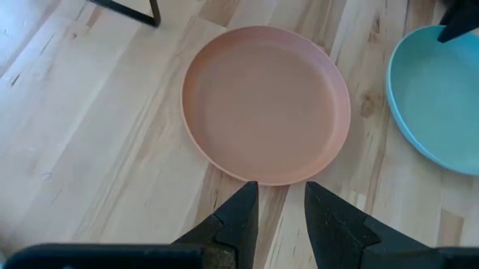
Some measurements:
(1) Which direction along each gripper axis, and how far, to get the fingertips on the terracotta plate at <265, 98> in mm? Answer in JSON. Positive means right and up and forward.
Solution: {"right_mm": -6, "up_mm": 5, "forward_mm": 212}
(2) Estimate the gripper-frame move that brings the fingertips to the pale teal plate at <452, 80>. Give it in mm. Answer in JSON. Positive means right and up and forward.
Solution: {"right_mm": 256, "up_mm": 21, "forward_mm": 277}
